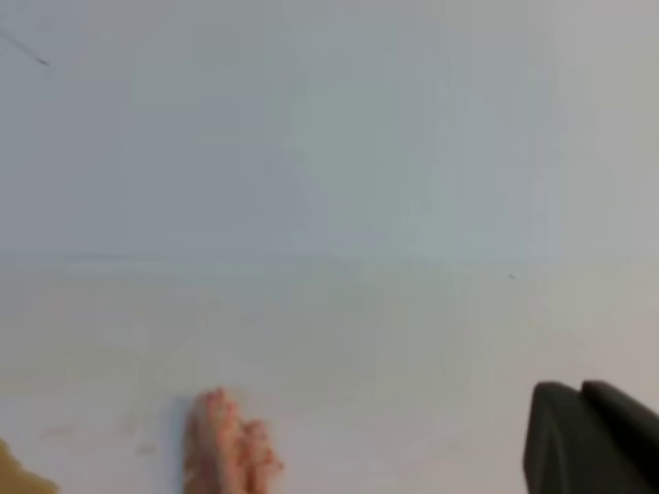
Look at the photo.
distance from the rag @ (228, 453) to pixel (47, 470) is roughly 120 mm
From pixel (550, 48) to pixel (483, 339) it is 258 mm.
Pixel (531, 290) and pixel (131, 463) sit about 404 mm from each other.
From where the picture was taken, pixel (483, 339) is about 562 mm away.
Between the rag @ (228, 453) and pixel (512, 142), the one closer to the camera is the rag @ (228, 453).
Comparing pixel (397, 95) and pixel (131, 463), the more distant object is pixel (397, 95).
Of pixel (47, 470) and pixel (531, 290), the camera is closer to pixel (47, 470).
